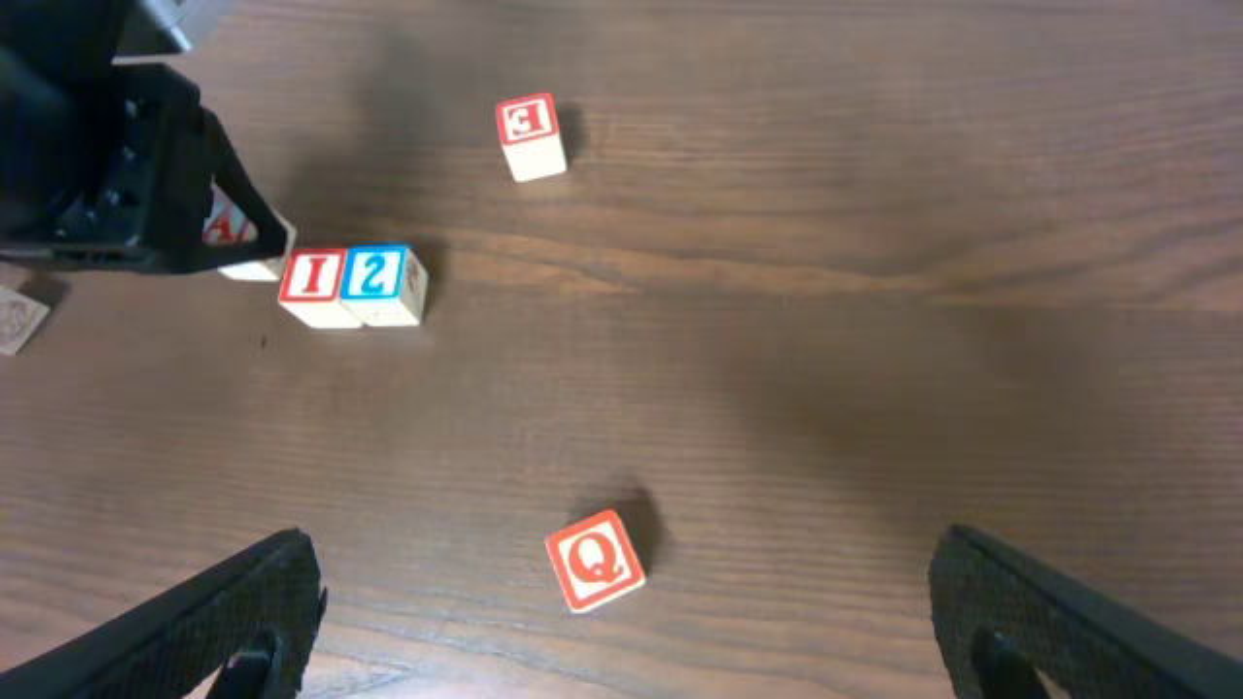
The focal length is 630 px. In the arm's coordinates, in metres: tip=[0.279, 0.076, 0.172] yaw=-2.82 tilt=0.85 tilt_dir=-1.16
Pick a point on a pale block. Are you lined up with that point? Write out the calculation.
Pale block: pixel (307, 298)
Going straight down, the gripper lands at: (660, 610)
Error right in the picture: about -0.162 m
Error up in the picture: about 0.134 m
Picture right, in the arm's axes = (cos(yaw), sin(yaw)) = (cos(-2.82), sin(-2.82)) = (-0.949, -0.316)
Picture up, in the arm's axes = (-sin(yaw), cos(yaw)) = (0.316, -0.949)
Move = error right * picture right + error up * picture up = -0.162 * (-0.949, -0.316) + 0.134 * (0.316, -0.949) = (0.196, -0.076) m
Target = tip + move = (0.279, 0.076) + (0.196, -0.076) = (0.475, 0.000) m
Distance to move = sqrt(0.196^2 + (-0.076)^2) = 0.210 m
Lined up (within 0.02 m)? 0.210 >= 0.02, so no
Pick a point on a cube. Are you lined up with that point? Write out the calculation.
Cube: pixel (529, 127)
Going straight down, the gripper lands at: (660, 610)
Error right in the picture: about -0.062 m
Error up in the picture: about 0.228 m
Picture right, in the arm's axes = (cos(yaw), sin(yaw)) = (cos(-2.82), sin(-2.82)) = (-0.949, -0.316)
Picture up, in the arm's axes = (-sin(yaw), cos(yaw)) = (0.316, -0.949)
Move = error right * picture right + error up * picture up = -0.062 * (-0.949, -0.316) + 0.228 * (0.316, -0.949) = (0.131, -0.197) m
Target = tip + move = (0.279, 0.076) + (0.131, -0.197) = (0.410, -0.121) m
Distance to move = sqrt(0.131^2 + (-0.197)^2) = 0.237 m
Lined up (within 0.02 m)? 0.237 >= 0.02, so no
